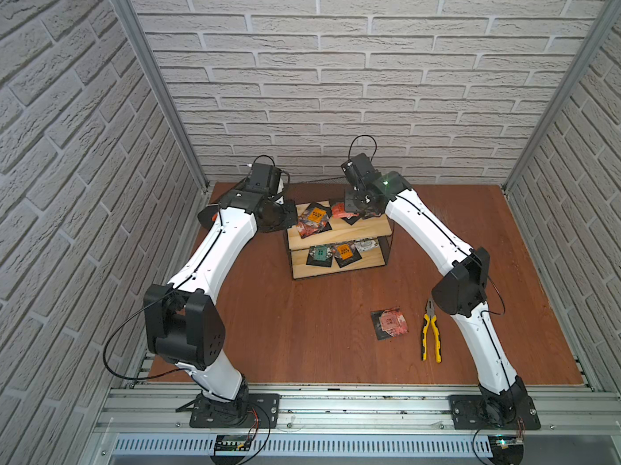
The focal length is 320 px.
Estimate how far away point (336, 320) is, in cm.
89.9
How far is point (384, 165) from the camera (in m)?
1.210
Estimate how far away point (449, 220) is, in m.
1.129
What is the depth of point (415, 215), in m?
0.628
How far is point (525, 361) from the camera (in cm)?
83.6
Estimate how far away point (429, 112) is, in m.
1.029
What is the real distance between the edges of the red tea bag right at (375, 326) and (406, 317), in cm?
9.1
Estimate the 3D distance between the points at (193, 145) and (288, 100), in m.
0.392
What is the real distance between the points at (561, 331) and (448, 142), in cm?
67.0
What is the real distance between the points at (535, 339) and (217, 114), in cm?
114.9
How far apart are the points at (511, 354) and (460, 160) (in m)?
0.661
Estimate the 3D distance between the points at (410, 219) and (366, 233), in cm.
27.5
